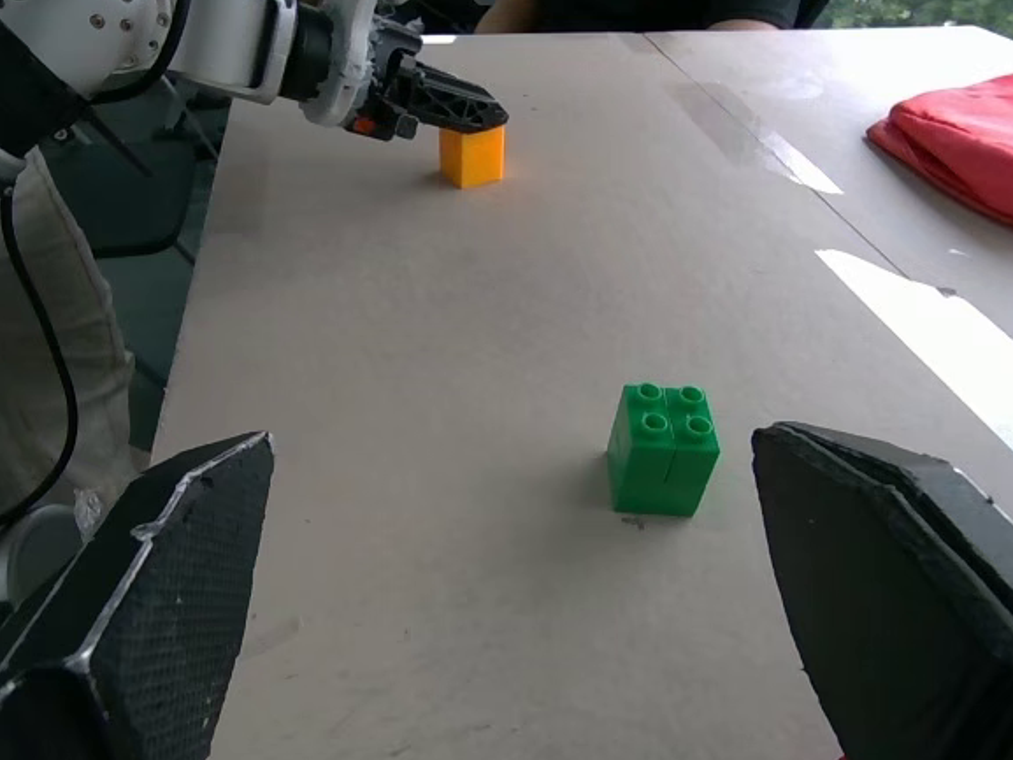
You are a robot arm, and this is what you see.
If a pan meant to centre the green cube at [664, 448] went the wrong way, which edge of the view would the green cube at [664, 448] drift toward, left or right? right
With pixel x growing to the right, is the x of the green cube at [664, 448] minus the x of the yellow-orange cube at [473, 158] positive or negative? positive
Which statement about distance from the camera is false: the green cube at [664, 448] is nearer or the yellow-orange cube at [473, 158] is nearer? the yellow-orange cube is nearer
